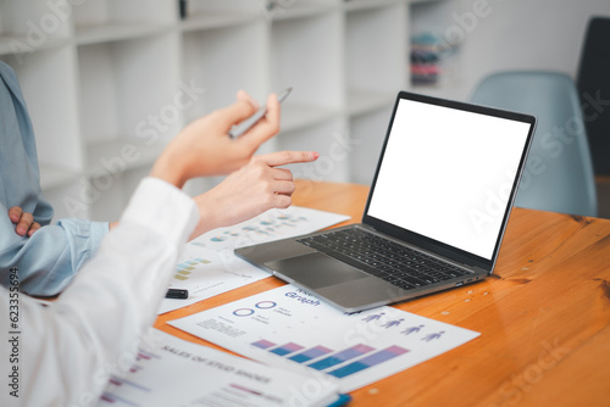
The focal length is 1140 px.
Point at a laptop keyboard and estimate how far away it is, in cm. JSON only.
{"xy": [383, 257], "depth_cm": 152.7}
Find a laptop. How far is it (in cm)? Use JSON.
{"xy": [416, 208], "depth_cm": 158.0}
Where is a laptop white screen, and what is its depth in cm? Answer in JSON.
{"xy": [449, 174], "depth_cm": 154.8}
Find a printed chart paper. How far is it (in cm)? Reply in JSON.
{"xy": [323, 336], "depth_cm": 131.0}
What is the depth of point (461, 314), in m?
1.368
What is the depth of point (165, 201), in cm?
117.1
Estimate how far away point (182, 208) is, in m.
1.174
